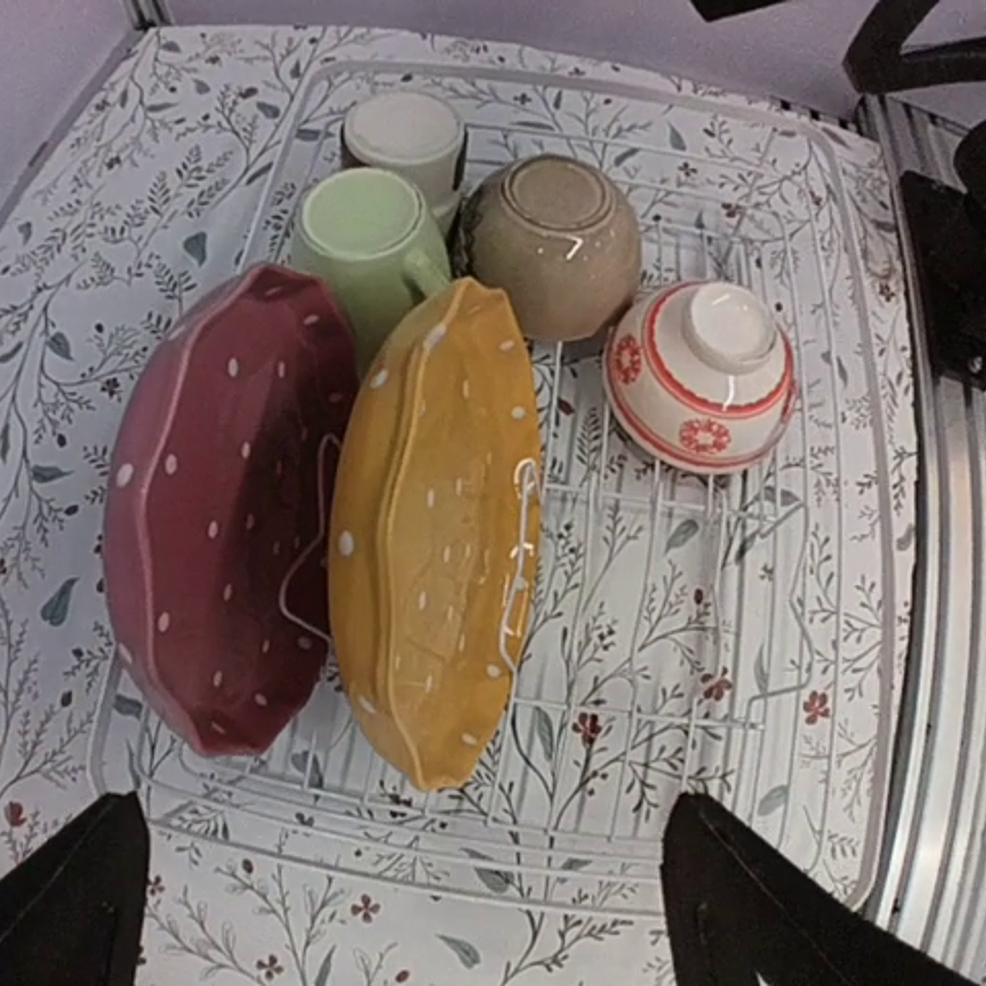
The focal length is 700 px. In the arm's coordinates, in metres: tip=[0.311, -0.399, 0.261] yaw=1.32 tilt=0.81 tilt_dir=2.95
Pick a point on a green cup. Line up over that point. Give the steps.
Green cup: pixel (364, 226)
Going straight down, the gripper lands at: (431, 784)
Offset right in the image ≈ -0.026 m
Offset up in the image ≈ 0.223 m
Image right, in the arm's axes = (cos(yaw), sin(yaw)) = (cos(1.32), sin(1.32)) = (0.248, 0.969)
Image up, in the arm's axes = (-sin(yaw), cos(yaw)) = (-0.969, 0.248)
Move = offset right × image right + offset up × image up = -0.026 × (0.248, 0.969) + 0.223 × (-0.969, 0.248) = (-0.223, 0.030) m
New position = tip + move = (0.311, -0.399) + (-0.223, 0.030) = (0.088, -0.369) m
Length of the move = √((-0.223)² + 0.030²) = 0.225 m
Lined up before moving (within 0.02 m)? 0.225 ≥ 0.02, so no
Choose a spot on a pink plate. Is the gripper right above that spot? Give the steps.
Pink plate: pixel (237, 415)
Going straight down, the gripper lands at: (431, 784)
Offset right in the image ≈ -0.070 m
Offset up in the image ≈ 0.129 m
Image right, in the arm's axes = (cos(yaw), sin(yaw)) = (cos(1.32), sin(1.32)) = (0.248, 0.969)
Image up, in the arm's axes = (-sin(yaw), cos(yaw)) = (-0.969, 0.248)
Move = offset right × image right + offset up × image up = -0.070 × (0.248, 0.969) + 0.129 × (-0.969, 0.248) = (-0.142, -0.036) m
New position = tip + move = (0.311, -0.399) + (-0.142, -0.036) = (0.169, -0.435) m
Length of the move = √((-0.142)² + (-0.036)²) = 0.146 m
Lined up (within 0.02 m)? 0.146 ≥ 0.02, so no
